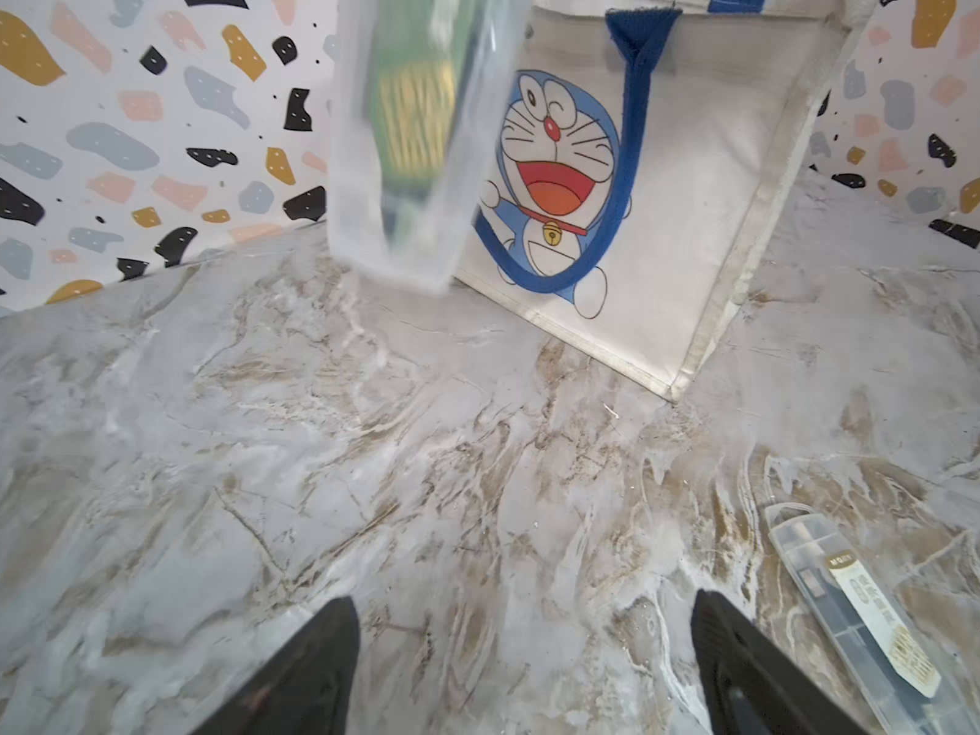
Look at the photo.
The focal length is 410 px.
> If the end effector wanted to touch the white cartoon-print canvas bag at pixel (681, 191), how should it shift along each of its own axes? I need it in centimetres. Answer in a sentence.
The gripper should go 9 centimeters to the right, 7 centimeters up and 21 centimeters forward.
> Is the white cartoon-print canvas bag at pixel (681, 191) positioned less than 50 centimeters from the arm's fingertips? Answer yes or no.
yes
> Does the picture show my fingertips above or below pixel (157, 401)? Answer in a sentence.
In the picture, the fingertips are below pixel (157, 401).
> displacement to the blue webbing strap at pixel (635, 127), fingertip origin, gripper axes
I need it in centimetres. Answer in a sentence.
Along the gripper's own axes, the blue webbing strap at pixel (635, 127) is offset from the fingertips by 6 centimeters to the right, 10 centimeters up and 19 centimeters forward.
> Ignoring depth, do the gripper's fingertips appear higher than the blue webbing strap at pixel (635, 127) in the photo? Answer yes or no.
No.
